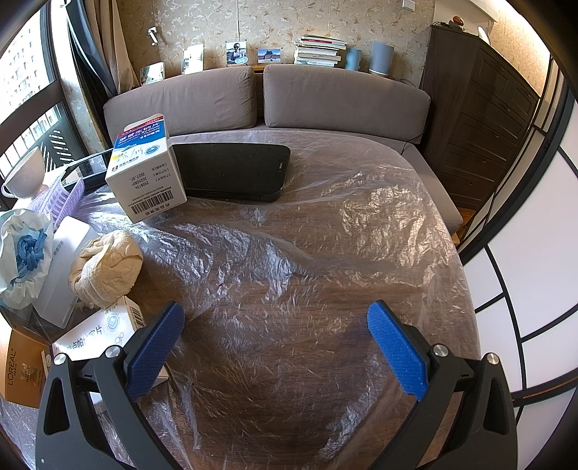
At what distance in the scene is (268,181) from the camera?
223 millimetres

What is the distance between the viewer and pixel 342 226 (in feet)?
0.66

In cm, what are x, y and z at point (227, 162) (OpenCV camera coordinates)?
(-6.1, -9.5, 24.2)

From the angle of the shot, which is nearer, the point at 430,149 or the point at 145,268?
the point at 145,268

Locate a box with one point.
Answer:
(146,168)

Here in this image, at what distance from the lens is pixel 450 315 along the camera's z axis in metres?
0.15

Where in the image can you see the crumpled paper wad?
[107,266]

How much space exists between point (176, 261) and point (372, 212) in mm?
192

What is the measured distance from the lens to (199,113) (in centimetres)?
95.4

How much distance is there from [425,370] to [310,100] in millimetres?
1167

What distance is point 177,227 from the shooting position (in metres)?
0.20

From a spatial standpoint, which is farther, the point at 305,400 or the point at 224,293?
the point at 224,293

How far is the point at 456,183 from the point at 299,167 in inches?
57.53

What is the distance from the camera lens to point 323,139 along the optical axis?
0.30m

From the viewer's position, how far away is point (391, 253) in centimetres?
18.5

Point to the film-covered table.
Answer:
(289, 296)

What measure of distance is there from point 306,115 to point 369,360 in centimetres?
114.5

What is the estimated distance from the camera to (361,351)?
138 mm

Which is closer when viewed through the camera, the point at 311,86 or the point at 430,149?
the point at 311,86

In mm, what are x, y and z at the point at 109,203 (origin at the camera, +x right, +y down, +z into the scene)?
(-223, -53, 226)
